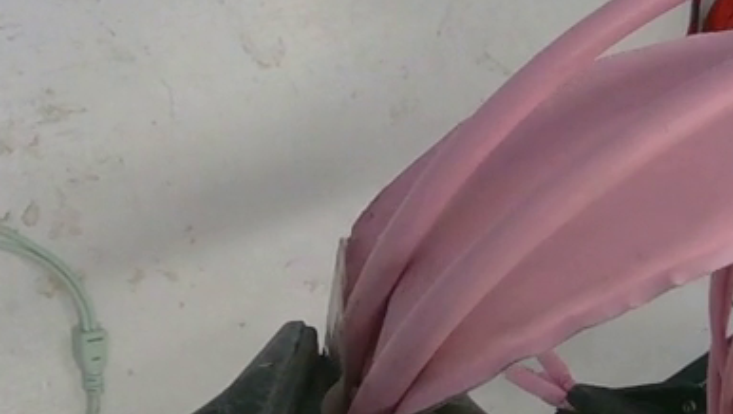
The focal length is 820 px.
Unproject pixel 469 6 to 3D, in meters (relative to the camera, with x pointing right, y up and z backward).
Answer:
(0.063, 0.120, -0.499)

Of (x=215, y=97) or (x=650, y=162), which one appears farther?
(x=215, y=97)

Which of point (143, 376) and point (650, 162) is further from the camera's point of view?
point (143, 376)

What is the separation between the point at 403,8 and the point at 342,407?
38.9cm

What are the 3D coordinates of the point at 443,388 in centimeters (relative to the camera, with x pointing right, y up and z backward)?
(1.0, -2.2, -10.0)

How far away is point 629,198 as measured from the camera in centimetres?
10.0

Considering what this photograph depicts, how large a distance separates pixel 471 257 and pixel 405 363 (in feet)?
0.05

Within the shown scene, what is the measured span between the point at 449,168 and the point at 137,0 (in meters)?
0.32

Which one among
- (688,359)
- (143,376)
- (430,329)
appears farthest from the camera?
(688,359)

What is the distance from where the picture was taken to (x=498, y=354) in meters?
0.10

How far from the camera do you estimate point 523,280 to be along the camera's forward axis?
10.1 centimetres

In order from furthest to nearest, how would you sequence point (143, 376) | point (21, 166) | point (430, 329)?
1. point (143, 376)
2. point (21, 166)
3. point (430, 329)

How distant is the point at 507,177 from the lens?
0.11 metres

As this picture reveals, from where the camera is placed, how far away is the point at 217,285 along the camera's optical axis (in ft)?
1.36

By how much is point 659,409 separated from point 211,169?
9.39 inches

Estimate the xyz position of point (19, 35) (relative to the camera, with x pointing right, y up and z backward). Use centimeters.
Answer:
(-14.9, 7.4, -36.2)

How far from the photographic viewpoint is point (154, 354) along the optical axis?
0.40m

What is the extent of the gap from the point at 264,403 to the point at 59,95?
1.002 feet

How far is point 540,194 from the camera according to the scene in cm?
10.0

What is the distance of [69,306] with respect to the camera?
0.37 m

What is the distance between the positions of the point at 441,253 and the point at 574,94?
28 millimetres

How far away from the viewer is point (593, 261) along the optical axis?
98mm

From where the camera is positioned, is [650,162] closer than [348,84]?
Yes
